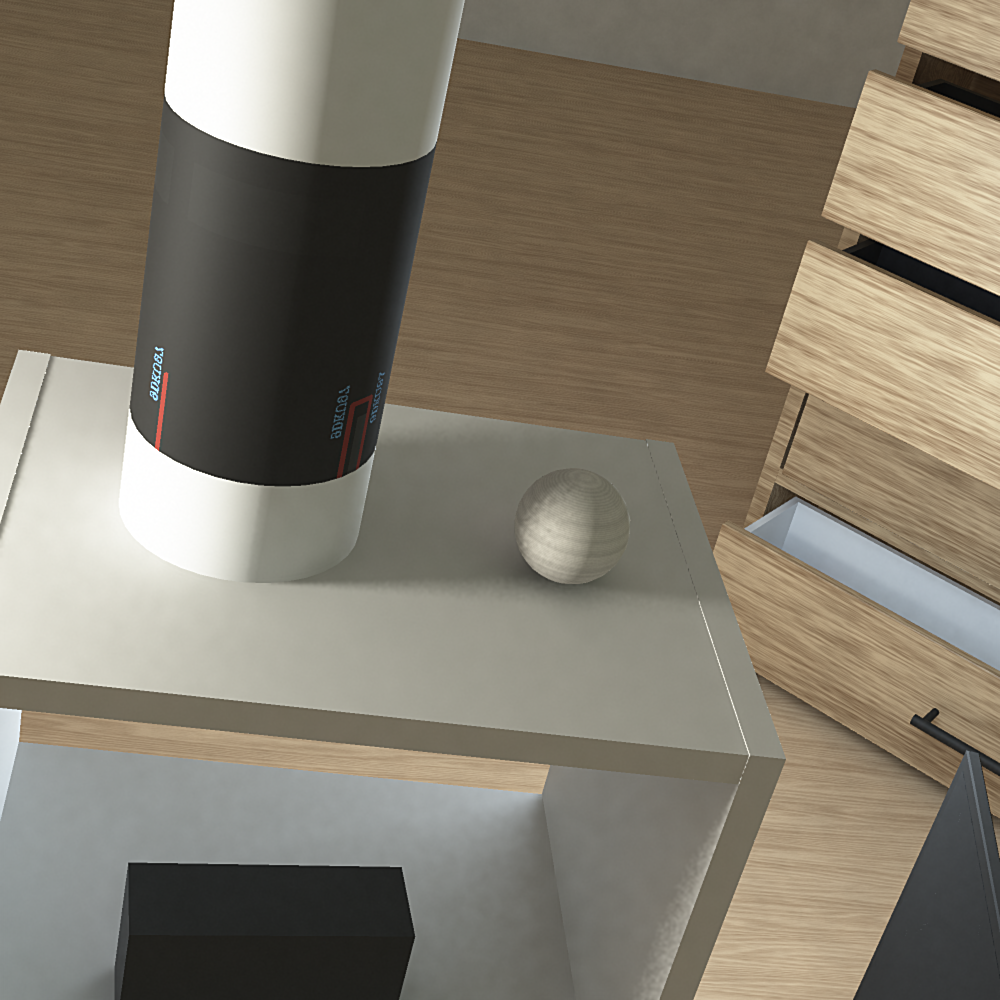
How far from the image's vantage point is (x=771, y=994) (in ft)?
4.439

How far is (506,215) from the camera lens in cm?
269.4

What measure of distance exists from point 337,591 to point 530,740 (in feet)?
0.302

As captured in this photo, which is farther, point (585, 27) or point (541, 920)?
point (585, 27)

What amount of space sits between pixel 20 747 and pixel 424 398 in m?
1.339

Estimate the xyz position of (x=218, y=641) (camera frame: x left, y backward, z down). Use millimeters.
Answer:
(93, -551, 47)

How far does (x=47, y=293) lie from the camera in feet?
6.981

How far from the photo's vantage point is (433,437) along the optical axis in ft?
2.293

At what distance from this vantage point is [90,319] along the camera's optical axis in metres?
2.092

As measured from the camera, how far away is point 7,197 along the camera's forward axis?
2.350m

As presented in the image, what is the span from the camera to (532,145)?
3.014 m

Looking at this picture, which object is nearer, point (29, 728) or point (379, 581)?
point (379, 581)

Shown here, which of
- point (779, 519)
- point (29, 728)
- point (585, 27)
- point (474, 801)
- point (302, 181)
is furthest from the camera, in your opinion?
point (585, 27)

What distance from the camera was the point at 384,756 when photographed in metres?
1.502

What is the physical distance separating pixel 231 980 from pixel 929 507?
45.06 inches

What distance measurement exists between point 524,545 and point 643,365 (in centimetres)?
173.2

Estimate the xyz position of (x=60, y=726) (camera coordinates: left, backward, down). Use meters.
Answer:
(0.379, -1.446, 0.195)

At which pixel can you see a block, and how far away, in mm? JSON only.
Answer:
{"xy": [263, 932], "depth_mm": 646}
